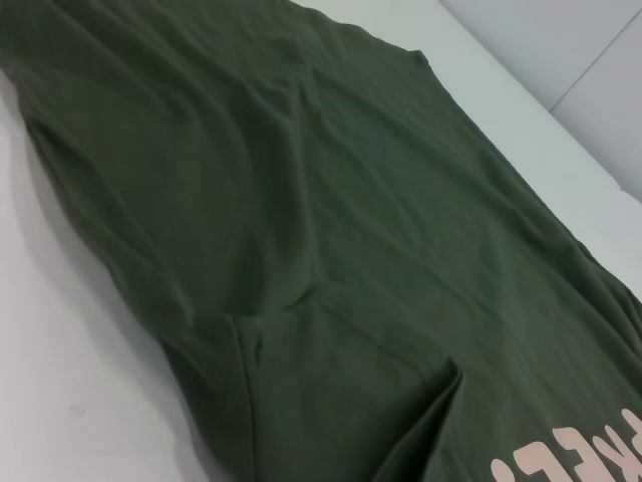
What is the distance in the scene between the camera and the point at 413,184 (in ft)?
1.478

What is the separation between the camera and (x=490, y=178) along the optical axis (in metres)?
0.550

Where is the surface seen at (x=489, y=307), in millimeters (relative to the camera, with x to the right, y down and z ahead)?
(106, 38, 374)

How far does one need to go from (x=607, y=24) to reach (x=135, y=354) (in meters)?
0.923

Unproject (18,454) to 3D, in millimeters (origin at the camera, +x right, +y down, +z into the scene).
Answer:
(-82, 58, 171)

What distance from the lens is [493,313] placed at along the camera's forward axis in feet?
1.216

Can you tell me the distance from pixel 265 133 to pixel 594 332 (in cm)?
26.2

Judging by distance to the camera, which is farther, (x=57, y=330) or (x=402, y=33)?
(x=402, y=33)

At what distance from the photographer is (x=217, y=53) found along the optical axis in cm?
42.4

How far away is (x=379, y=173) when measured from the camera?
0.431m

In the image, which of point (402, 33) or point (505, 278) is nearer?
point (505, 278)

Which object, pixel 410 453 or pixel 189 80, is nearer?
pixel 410 453

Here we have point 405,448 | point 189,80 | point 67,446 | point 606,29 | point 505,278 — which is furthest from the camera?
point 606,29

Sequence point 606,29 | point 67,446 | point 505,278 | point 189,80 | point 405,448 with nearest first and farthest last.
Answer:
point 67,446 < point 405,448 < point 189,80 < point 505,278 < point 606,29

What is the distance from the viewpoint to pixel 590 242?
58.9 centimetres

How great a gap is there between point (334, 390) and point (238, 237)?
0.279ft

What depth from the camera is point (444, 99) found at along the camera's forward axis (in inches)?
25.69

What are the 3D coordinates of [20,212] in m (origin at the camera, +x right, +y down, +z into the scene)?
(-0.111, -0.013, 0.234)

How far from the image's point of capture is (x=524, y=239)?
0.483m

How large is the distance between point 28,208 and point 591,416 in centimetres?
30.7

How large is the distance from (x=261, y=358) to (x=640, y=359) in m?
0.306

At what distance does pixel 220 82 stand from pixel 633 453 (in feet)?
1.067

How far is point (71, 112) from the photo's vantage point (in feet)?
0.933
